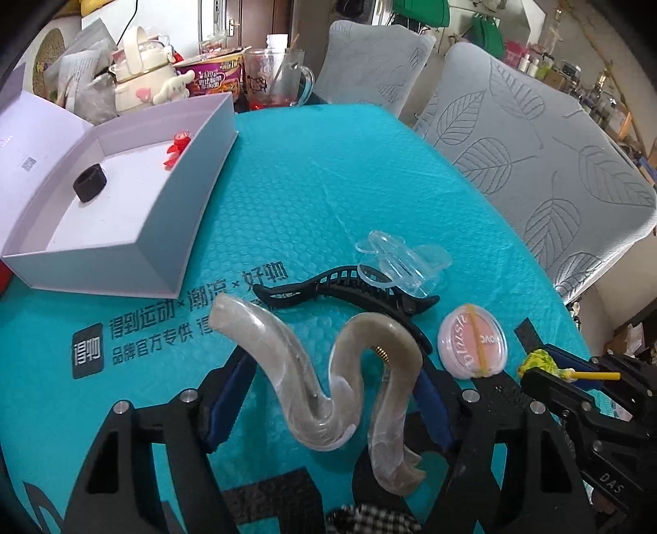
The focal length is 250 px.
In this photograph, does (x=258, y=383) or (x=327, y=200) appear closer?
(x=258, y=383)

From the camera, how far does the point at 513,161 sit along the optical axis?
27.8 cm

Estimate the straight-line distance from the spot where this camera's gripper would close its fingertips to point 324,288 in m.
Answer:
0.03

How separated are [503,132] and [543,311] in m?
0.30

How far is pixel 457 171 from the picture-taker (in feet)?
0.80

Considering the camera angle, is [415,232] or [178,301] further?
[415,232]

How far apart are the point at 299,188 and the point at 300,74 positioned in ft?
0.64

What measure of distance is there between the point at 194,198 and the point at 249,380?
138mm

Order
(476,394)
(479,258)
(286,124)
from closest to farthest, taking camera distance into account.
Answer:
(476,394) < (479,258) < (286,124)

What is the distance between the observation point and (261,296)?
5.79 inches

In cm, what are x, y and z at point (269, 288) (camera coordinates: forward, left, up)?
(14.9, 3.5, -0.6)

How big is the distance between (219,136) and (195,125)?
82 millimetres

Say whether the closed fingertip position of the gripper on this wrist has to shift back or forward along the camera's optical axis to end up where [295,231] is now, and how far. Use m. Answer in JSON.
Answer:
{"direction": "forward", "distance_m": 0.053}

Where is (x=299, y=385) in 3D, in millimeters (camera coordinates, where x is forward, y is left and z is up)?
(87, 10, -40)

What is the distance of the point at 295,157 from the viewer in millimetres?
235

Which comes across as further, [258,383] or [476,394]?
[258,383]

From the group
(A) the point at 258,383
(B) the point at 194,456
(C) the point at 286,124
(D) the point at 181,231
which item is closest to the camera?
(B) the point at 194,456

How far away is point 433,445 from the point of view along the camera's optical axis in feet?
0.36

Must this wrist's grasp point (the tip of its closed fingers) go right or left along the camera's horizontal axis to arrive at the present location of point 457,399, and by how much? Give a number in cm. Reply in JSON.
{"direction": "right", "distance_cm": 4.5}

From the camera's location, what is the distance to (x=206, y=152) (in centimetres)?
17.4

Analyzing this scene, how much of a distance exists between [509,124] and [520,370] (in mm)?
375

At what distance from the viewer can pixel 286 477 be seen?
0.10 meters

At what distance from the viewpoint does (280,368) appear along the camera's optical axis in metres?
0.09

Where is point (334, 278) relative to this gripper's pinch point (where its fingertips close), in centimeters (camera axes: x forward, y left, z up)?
(1.8, -0.4, 3.5)

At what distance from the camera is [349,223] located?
0.19m

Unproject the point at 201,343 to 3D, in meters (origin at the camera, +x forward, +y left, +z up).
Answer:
(0.131, 0.074, -0.038)

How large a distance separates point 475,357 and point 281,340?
118 mm
